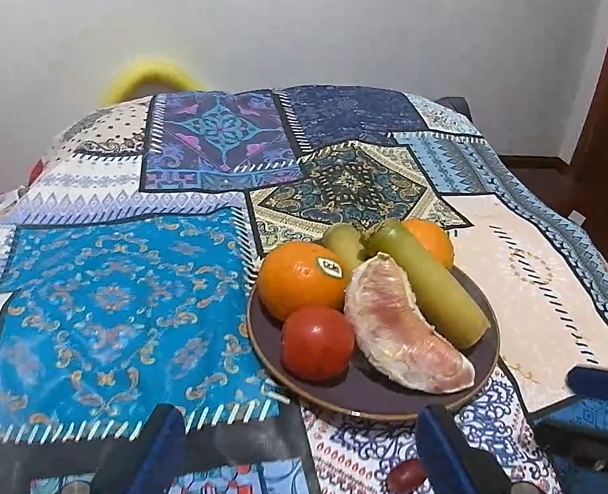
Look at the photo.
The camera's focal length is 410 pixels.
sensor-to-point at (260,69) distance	1.281 meters
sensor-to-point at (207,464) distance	0.213 meters
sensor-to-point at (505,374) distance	0.279 meters
